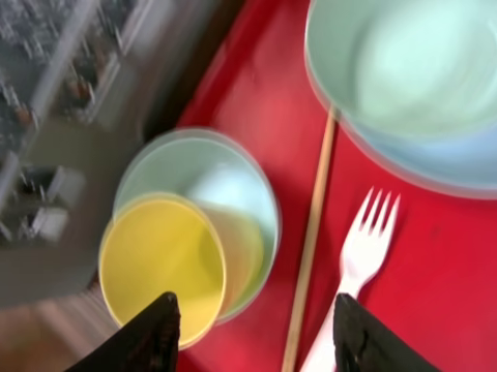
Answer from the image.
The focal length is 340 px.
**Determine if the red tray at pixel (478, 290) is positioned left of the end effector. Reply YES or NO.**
NO.

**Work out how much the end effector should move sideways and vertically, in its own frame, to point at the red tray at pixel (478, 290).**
Right 0.126 m; down 0.061 m.

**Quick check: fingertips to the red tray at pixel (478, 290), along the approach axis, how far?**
0.075 m.

